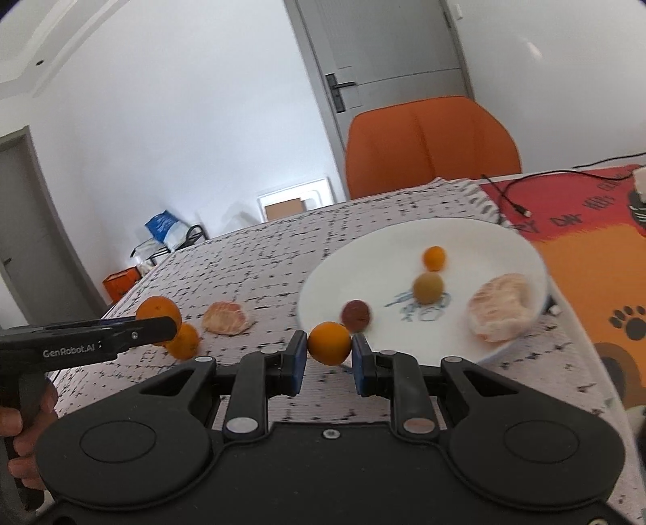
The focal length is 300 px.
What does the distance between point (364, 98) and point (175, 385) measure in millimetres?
1730

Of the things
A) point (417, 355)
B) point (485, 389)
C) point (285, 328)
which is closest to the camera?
point (485, 389)

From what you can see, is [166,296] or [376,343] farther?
[166,296]

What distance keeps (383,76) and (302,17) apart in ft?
1.929

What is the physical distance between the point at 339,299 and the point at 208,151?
1.811 m

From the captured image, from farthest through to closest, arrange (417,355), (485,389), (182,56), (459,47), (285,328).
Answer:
(182,56) > (459,47) > (285,328) > (417,355) > (485,389)

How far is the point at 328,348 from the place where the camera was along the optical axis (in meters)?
0.128

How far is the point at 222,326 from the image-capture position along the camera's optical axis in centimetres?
30.7

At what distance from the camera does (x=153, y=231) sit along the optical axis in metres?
1.782

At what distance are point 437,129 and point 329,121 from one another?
3.274ft

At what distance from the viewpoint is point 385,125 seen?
732mm

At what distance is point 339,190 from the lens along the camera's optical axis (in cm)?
178.3

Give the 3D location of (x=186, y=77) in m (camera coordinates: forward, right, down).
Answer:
(1.457, -0.913, -1.186)

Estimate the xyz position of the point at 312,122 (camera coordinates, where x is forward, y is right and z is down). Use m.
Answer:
(1.590, -0.109, -0.826)

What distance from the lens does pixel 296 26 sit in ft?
4.224

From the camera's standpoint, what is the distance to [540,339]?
7.00 inches

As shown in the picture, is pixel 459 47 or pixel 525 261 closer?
pixel 525 261

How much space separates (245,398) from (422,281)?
20.2 cm

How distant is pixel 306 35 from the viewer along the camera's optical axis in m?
1.315

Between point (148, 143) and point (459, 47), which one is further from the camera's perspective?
point (148, 143)

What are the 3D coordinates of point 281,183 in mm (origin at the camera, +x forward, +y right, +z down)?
(1797, -309, -510)

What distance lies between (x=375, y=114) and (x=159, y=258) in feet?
6.350

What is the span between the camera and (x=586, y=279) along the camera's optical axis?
0.213 metres
